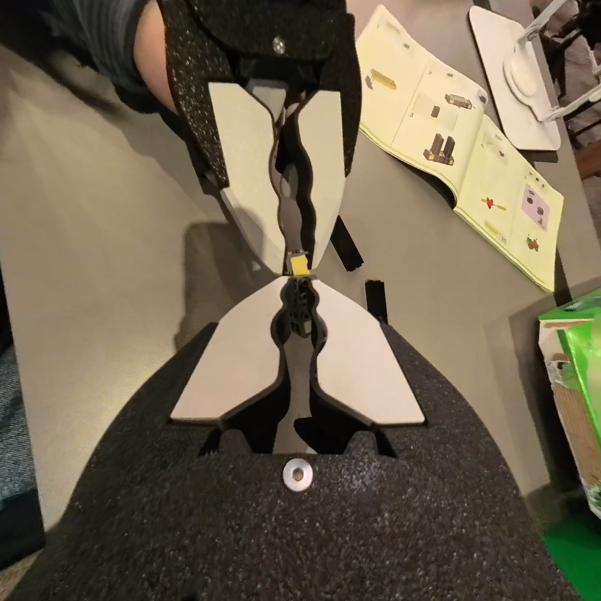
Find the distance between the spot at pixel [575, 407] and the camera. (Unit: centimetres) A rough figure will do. It's roughly 25 centimetres from the lens.
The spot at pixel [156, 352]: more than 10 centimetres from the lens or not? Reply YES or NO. YES
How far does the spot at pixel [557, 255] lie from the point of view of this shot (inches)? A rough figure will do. Estimated at 15 inches.
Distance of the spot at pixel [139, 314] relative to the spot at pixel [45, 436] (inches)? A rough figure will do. Around 3 inches, point to point.
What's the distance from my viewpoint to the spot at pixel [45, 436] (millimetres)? Around 138 millimetres.
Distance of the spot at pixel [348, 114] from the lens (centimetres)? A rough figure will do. It's 14 centimetres away.
